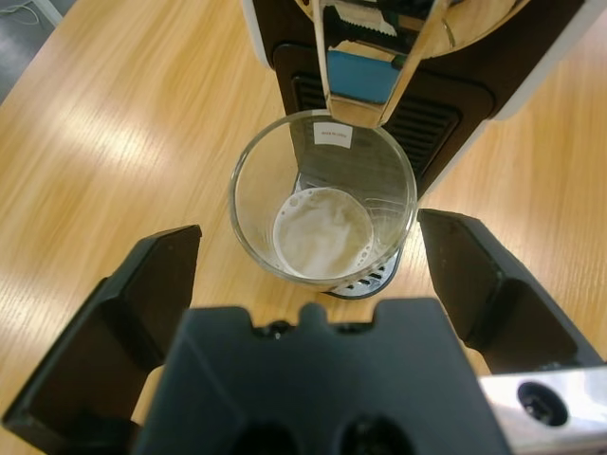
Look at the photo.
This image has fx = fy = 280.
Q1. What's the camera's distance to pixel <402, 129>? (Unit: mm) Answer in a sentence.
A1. The depth is 127 mm.

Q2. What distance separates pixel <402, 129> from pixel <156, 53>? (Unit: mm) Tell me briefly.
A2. ~275 mm

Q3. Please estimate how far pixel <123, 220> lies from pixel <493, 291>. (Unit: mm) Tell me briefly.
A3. Just about 256 mm.

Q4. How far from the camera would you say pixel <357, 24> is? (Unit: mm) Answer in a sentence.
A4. The camera is 60 mm from pixel <357, 24>.

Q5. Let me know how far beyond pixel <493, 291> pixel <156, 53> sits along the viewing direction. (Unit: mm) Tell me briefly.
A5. Something like 197 mm.

